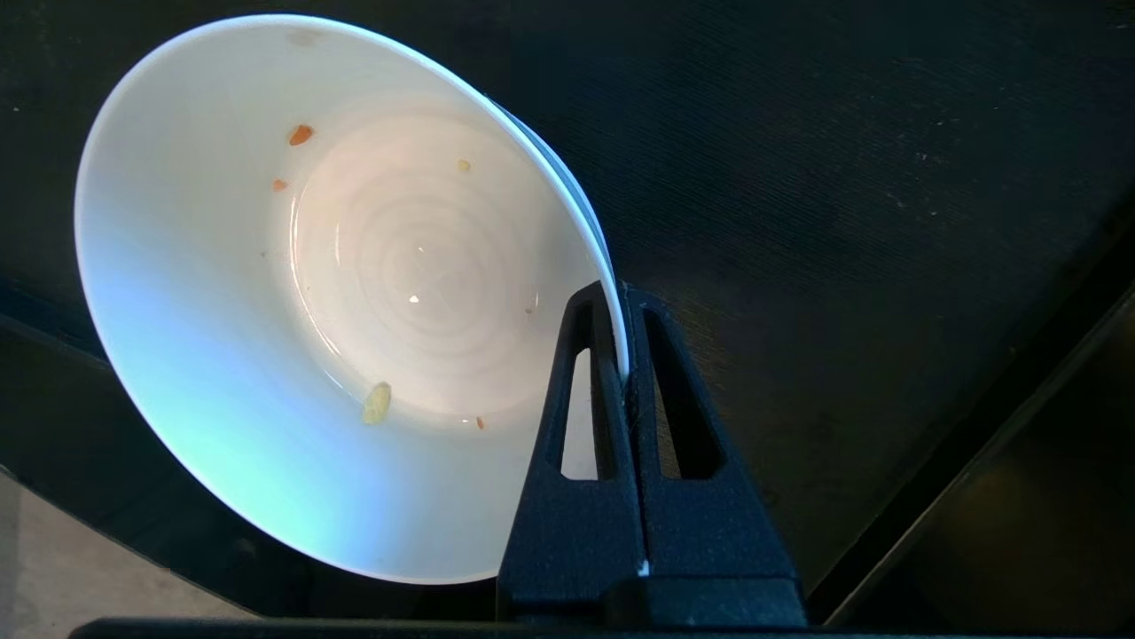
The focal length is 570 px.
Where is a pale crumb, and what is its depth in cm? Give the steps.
Pixel: (376, 401)
Edges: (369, 425), (384, 381)
Size in pixels = sqrt((384 - 369)**2 + (425 - 381)**2) = 46 px
Physical size ~ 1.4 cm
Depth = focal length * physical size / size in pixels = 570 * 1.4 / 46 = 17.3 cm
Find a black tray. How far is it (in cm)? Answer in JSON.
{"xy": [843, 222], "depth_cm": 15.8}
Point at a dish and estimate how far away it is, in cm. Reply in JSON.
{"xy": [266, 354], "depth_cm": 16.3}
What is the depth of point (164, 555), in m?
0.253
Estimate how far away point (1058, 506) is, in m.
0.174
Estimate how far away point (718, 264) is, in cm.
16.8
